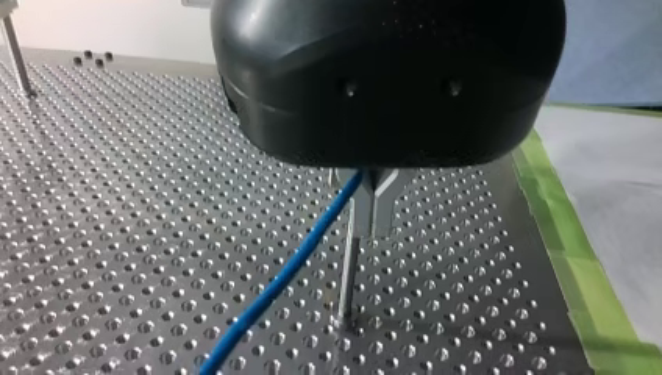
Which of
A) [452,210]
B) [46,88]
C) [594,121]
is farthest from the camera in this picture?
[594,121]

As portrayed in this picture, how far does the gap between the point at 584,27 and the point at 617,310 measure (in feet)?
2.147

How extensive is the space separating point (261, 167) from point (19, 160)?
21.9 centimetres

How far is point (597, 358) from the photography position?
296 millimetres

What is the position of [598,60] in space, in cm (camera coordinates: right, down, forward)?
(41.9, -22.7, 76.0)

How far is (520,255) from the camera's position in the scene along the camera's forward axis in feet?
1.230

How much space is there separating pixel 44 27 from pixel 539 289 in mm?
963

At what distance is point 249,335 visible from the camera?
0.956 feet

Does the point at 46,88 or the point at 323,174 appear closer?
the point at 323,174

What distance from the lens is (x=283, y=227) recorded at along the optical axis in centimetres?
38.3

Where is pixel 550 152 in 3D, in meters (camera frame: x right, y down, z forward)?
(0.241, -0.056, 0.535)

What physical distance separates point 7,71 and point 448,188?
56.6 centimetres

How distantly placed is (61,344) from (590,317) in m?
0.336

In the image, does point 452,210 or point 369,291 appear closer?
point 369,291

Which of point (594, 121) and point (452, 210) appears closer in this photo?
point (452, 210)

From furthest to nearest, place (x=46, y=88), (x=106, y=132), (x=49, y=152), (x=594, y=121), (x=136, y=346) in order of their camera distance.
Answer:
1. (x=594, y=121)
2. (x=46, y=88)
3. (x=106, y=132)
4. (x=49, y=152)
5. (x=136, y=346)

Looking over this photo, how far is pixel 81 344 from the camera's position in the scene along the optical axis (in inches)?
10.83

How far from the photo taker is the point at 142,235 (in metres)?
0.360

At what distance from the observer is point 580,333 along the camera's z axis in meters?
0.312

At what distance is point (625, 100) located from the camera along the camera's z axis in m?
0.695

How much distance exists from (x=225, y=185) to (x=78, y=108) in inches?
9.08

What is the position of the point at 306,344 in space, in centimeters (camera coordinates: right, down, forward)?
(-1.8, 8.7, 29.2)

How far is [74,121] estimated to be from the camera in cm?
50.4
